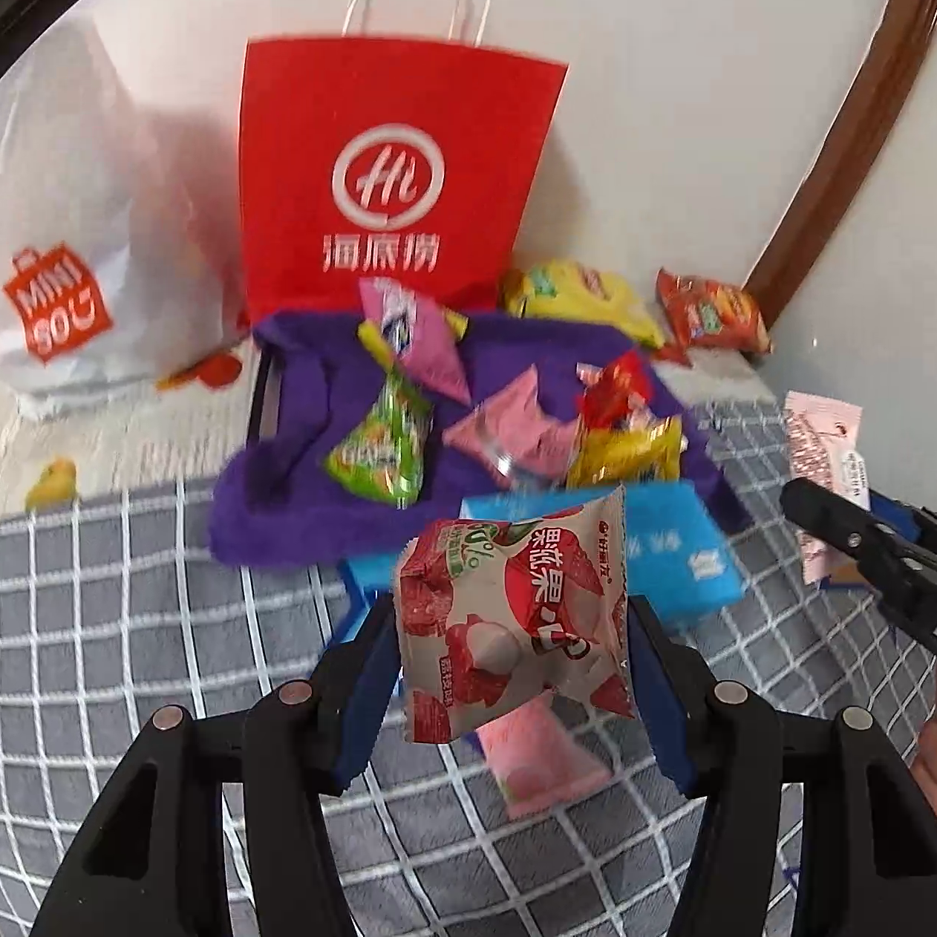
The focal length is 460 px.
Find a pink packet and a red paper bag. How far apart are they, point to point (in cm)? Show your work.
Pink packet: at (410, 321), depth ≈ 30.8 cm
Red paper bag: at (390, 157), depth ≈ 25.7 cm
Offset in the image plane ≈ 11.9 cm
Depth offset = 30.8 − 25.7 = 5.1 cm
Straight-line distance = √(offset in the image plane² + depth offset²) = √(11.9² + 5.1²) = 12.9 cm
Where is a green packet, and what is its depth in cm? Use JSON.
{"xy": [377, 462], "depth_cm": 26.9}
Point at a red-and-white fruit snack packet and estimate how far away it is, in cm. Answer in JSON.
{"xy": [509, 613], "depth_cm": 10.2}
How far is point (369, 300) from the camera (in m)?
0.317
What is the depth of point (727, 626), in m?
0.289
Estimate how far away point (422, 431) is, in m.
0.283
